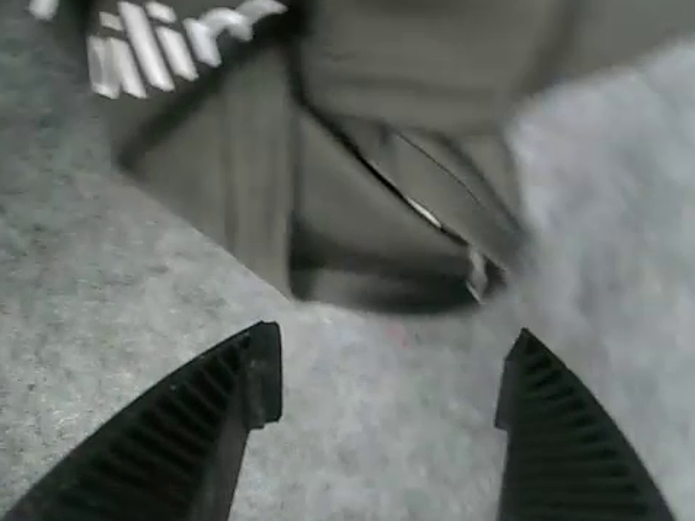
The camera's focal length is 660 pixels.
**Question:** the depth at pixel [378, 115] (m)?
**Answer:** About 0.179 metres.

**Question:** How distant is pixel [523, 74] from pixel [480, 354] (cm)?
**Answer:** Estimated: 9.3 centimetres.

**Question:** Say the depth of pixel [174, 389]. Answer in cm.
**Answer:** 10.8 centimetres.

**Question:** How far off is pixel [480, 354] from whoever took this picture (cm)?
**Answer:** 22.1 centimetres.

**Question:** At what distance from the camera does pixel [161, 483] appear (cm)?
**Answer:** 9.0 centimetres from the camera.

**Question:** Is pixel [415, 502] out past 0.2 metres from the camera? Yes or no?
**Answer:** Yes.

